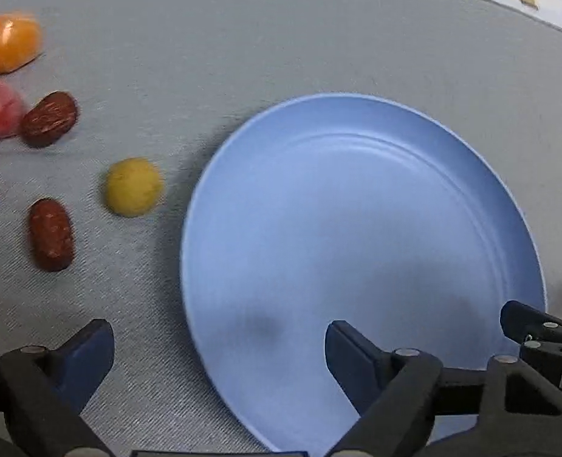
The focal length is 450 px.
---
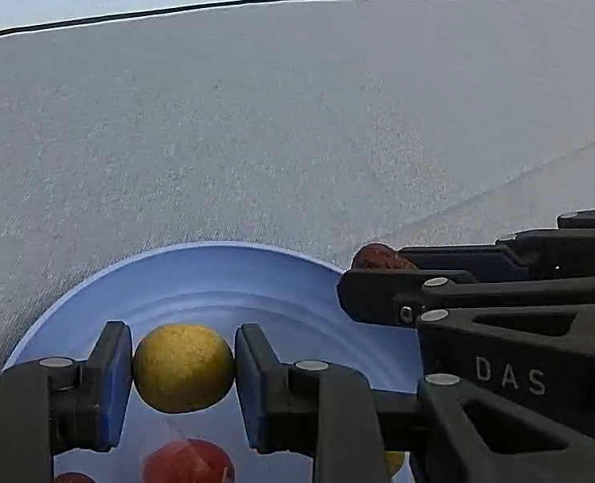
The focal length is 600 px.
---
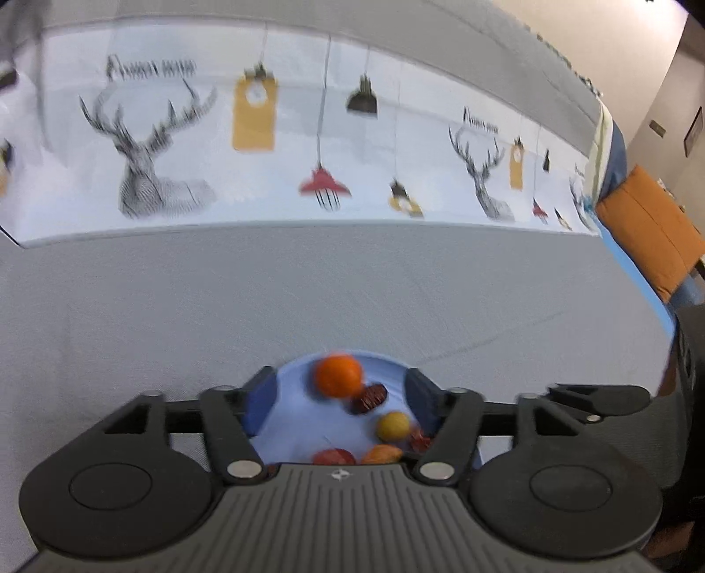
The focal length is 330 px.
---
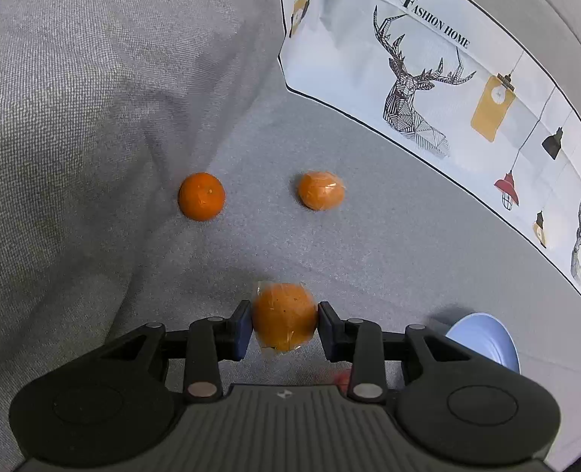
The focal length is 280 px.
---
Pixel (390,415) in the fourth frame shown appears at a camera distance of 52 mm.
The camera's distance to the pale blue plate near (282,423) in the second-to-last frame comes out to 227 mm.
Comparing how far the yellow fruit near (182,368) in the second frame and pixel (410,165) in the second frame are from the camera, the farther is pixel (410,165) in the second frame.
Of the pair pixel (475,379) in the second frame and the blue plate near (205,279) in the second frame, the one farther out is the blue plate near (205,279) in the second frame.
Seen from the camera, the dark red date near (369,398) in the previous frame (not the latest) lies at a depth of 254 mm.
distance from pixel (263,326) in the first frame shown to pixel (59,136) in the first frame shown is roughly 138 mm
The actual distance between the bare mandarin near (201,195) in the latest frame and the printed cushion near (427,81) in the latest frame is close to 379 mm.
